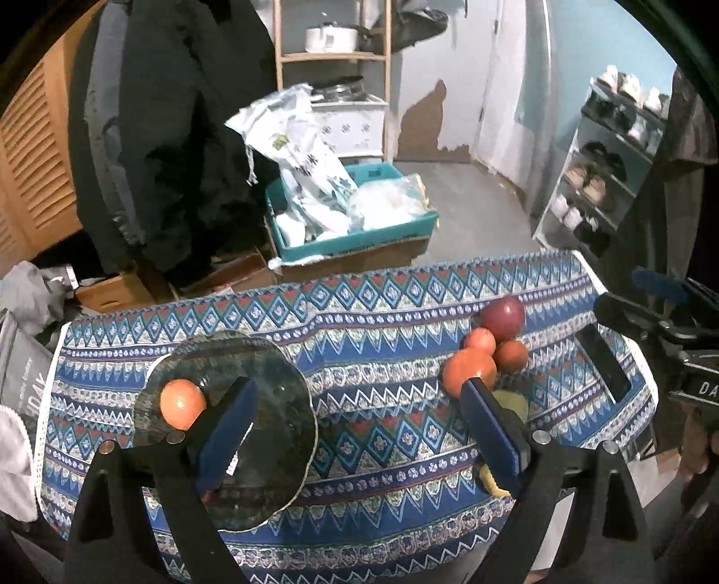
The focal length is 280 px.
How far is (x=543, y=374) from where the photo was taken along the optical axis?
34.3 centimetres

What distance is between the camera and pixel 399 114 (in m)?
1.33

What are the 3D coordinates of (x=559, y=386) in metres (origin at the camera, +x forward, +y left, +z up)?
(0.327, -0.311, -0.128)

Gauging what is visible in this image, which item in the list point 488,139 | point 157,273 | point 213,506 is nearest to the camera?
point 213,506

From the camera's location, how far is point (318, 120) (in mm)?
589

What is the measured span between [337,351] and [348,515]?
19.4 cm

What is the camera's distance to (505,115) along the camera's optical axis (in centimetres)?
124.5

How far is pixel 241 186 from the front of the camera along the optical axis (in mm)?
520

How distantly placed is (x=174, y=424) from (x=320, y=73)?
1057 millimetres

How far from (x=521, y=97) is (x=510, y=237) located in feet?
3.11

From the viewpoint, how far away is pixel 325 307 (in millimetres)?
362

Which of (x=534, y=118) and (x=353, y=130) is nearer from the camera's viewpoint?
(x=353, y=130)

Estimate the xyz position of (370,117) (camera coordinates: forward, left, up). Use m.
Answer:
(0.613, -0.032, 0.494)

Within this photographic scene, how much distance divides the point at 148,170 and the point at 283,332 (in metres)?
0.39

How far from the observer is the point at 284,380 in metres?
0.30

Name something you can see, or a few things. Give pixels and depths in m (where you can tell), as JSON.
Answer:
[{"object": "orange", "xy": [182, 403], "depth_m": 0.258}, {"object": "patterned tablecloth", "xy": [382, 351], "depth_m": 0.348}, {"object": "wooden shelf", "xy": [333, 56]}, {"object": "black phone", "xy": [602, 360]}, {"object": "dark glass plate", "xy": [270, 404]}, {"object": "shoe rack", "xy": [607, 171]}]

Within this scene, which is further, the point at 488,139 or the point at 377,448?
the point at 488,139

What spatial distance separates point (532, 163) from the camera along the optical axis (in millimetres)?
1139
